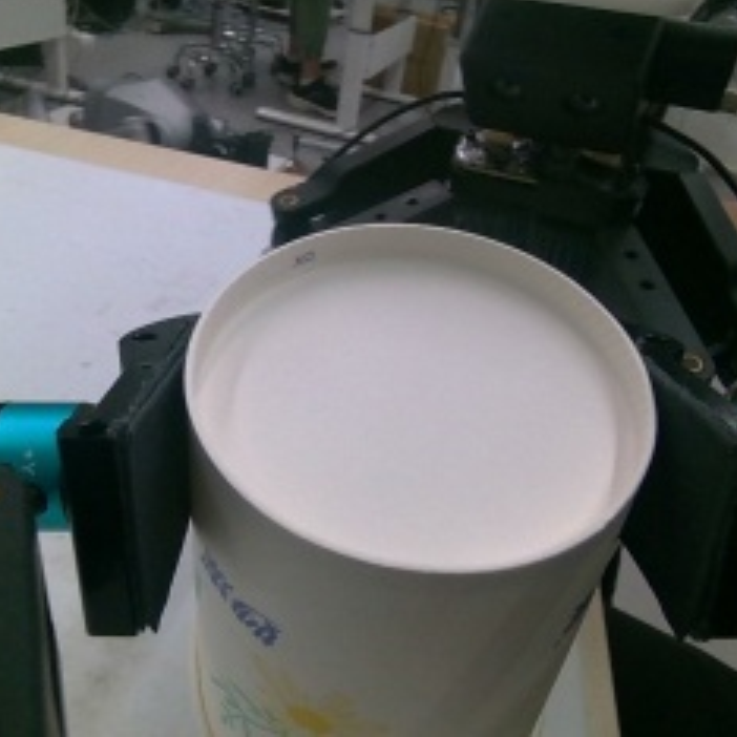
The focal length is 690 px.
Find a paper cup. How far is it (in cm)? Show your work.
Location: (420, 388)
Edges: (193, 481), (637, 481)
Size in the image = 637 - 193 = 444 px
Actual size ≈ 5.1 cm
Depth = focal length × actual size / size in the image = 690 × 5.1 / 444 = 7.9 cm
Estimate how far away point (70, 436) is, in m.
0.07
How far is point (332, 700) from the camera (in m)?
0.08
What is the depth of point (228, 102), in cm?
281.4
